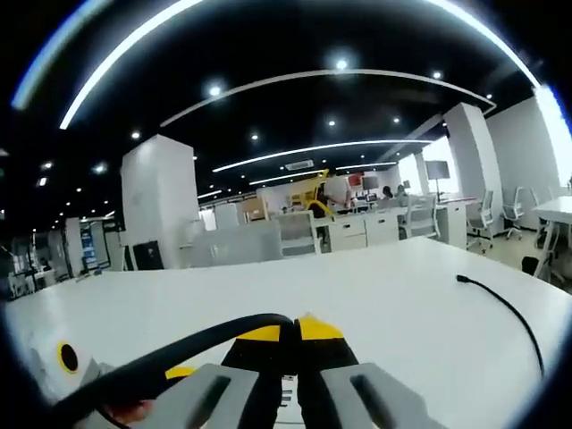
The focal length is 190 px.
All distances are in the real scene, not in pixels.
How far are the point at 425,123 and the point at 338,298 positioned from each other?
5.268 m

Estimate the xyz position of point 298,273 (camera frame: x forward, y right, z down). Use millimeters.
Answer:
(545, 29, 137)

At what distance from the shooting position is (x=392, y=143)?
4.598m

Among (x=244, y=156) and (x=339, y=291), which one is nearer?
(x=339, y=291)

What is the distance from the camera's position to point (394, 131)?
4030mm

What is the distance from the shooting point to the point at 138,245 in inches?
75.49

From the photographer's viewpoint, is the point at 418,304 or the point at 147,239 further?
the point at 147,239

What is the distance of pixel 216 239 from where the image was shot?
0.836m

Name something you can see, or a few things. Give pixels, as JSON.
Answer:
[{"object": "cable", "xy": [179, 357]}]

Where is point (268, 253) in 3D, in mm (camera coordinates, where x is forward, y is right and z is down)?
(801, -85, 111)

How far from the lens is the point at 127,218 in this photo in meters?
2.288

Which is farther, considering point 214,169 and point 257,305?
point 214,169

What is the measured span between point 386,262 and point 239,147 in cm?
448.6

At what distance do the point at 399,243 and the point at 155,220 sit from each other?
2838 millimetres

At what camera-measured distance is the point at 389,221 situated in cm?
191.8

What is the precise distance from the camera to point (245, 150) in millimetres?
4439

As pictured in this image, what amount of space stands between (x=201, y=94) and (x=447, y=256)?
3103mm

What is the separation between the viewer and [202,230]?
7.828ft
